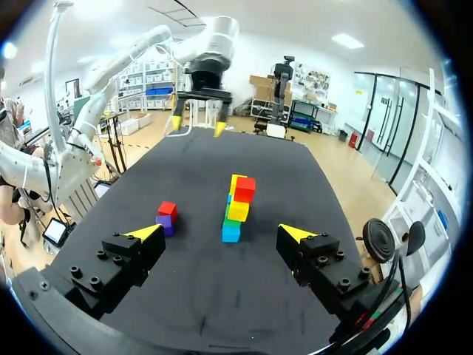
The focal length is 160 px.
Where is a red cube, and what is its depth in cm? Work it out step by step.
Position in the image: (245, 188)
Edge pixels: (243, 202), (247, 177)
Size in pixels = √((247 − 243)² + (202 − 177)²) = 25 px
Actual size ≈ 4.0 cm
Distance from the camera = focal length × actual size / size in pixels = 160 × 4.0 / 25 = 25.6 cm
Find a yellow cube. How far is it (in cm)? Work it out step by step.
Position in the image: (239, 210)
Edge pixels: (229, 207), (248, 212)
Size in pixels = √((248 − 229)² + (212 − 207)²) = 20 px
Actual size ≈ 3.2 cm
Distance from the camera = focal length × actual size / size in pixels = 160 × 3.2 / 20 = 25.6 cm
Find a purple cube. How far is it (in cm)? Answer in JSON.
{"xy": [161, 220], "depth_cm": 27.1}
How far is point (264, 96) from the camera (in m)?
3.51
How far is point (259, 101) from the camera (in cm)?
358.3
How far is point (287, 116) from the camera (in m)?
3.64
